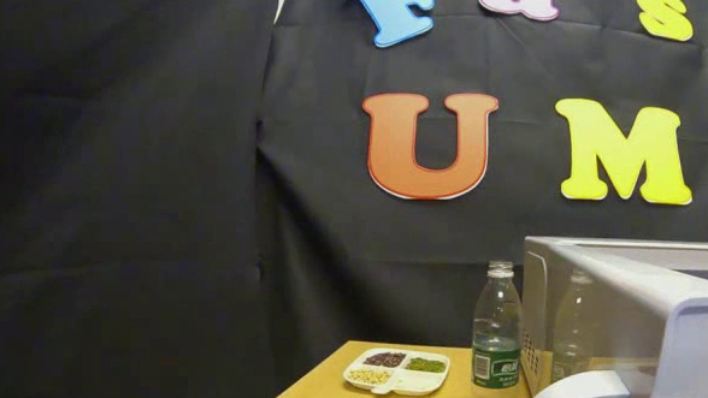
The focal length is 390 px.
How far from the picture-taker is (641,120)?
737 millimetres

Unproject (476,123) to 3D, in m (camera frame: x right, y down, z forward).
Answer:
(0.268, -0.206, 0.841)

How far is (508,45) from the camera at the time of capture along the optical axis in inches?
34.34

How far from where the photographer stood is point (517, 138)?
811 millimetres

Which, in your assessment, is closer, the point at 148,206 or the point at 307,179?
the point at 148,206

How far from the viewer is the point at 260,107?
3.083 feet

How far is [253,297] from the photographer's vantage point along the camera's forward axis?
32.20 inches

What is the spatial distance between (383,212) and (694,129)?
0.829 m

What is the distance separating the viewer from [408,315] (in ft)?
2.579

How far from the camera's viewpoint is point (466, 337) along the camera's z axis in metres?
0.740

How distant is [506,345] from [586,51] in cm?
89.0

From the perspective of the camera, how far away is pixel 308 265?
0.874 m

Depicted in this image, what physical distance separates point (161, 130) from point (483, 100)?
70.1 centimetres

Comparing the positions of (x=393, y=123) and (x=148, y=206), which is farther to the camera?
(x=393, y=123)

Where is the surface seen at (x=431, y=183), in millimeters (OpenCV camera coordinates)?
(167, -41, 831)

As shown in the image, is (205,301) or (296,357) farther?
(296,357)

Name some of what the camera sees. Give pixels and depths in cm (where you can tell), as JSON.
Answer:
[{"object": "divided snack plate", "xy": [393, 362], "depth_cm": 55.5}, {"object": "water bottle", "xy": [496, 343]}]

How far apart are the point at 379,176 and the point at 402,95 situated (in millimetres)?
233
